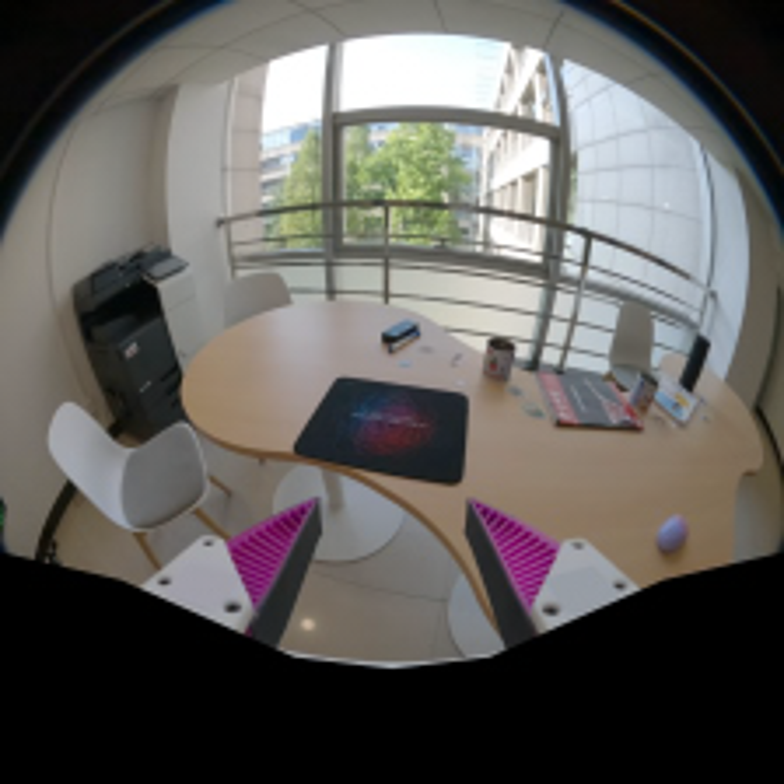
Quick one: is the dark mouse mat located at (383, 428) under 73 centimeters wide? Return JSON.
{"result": true}
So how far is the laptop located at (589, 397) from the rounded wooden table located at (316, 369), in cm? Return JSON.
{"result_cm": 69.3}
